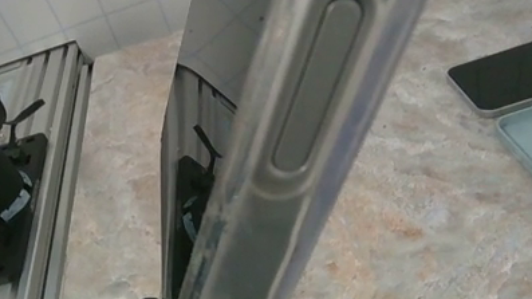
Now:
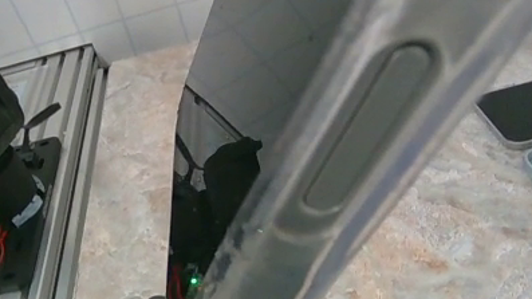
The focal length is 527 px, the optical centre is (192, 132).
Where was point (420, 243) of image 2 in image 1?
[396, 213]
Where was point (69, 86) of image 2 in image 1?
[54, 83]
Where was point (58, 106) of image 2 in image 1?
[42, 102]
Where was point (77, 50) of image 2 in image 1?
[61, 47]
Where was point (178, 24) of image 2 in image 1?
[160, 17]
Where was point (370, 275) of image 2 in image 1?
[348, 247]
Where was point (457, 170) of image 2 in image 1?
[432, 141]
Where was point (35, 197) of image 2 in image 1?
[22, 192]
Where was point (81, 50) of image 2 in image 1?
[65, 47]
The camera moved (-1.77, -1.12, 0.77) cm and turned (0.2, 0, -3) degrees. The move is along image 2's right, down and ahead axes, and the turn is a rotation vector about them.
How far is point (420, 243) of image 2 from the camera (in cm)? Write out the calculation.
Same point in image 1: (396, 213)
Lens distortion: small
Corrected for the turn = (396, 213) rotated by (-0.2, 0, 3) degrees = (392, 225)
Parallax in x = 392 - 420 = -28 px
Pixels from centre = 392 - 192 = 200 px
Depth = (focal length * move right - pixels from centre * move ahead) / parallax = (527 * (-1.77) - 200 * 0.77) / (-28) = (-932.79 - 154) / (-28) = -1086.79 / (-28) = 38.8 cm
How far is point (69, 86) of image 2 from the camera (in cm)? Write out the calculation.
Same point in image 1: (54, 83)
Lens distortion: small
Corrected for the turn = (54, 83) rotated by (-0.2, 0, 3) degrees = (57, 78)
Parallax in x = 57 - 69 = -12 px
Pixels from centre = 57 - 192 = -135 px
Depth = (focal length * move right - pixels from centre * move ahead) / parallax = (527 * (-1.77) - (-135) * 0.77) / (-12) = (-932.79 - (-103.95)) / (-12) = -828.84 / (-12) = 69.1 cm
